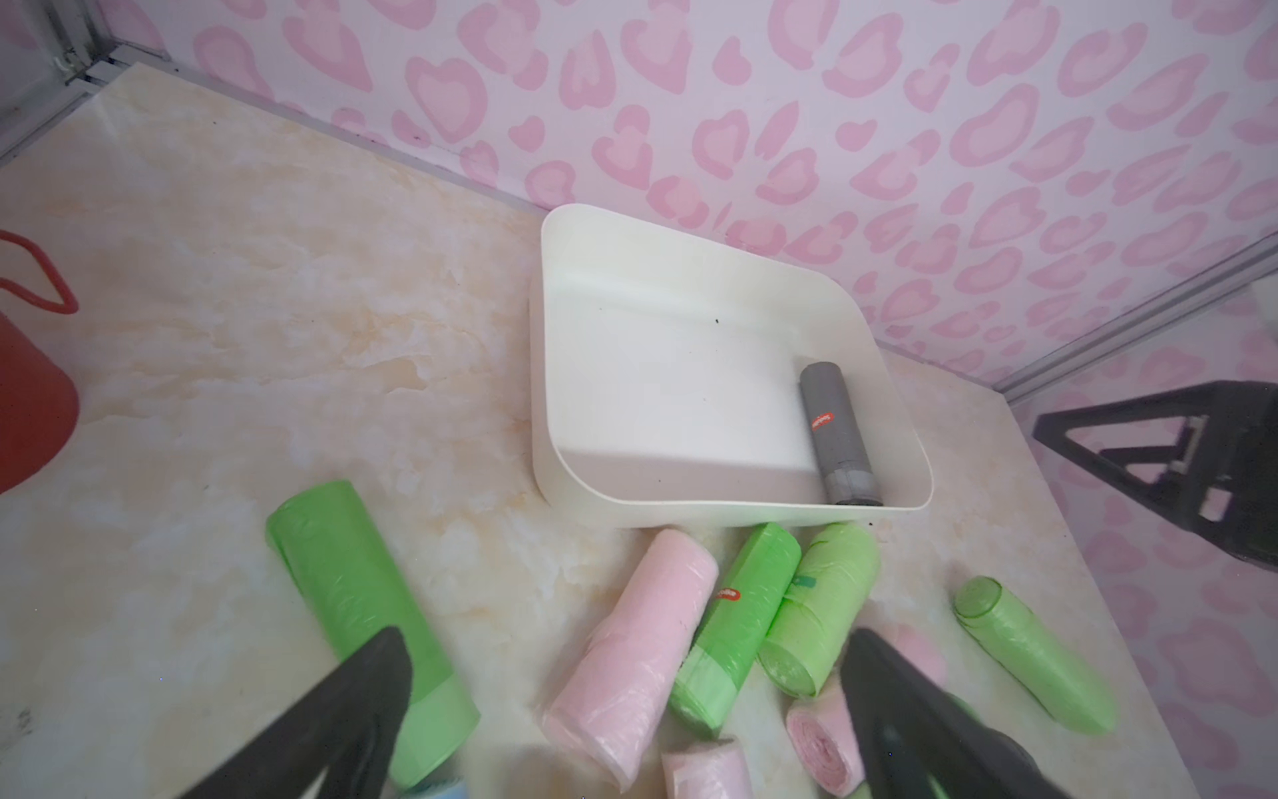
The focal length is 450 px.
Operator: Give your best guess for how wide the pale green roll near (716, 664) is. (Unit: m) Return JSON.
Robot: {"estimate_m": 0.040}
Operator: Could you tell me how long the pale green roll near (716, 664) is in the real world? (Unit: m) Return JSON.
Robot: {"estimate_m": 0.146}
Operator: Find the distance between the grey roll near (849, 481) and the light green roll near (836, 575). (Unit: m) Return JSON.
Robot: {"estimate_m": 0.096}
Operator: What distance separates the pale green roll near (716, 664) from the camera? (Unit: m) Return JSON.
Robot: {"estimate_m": 0.284}
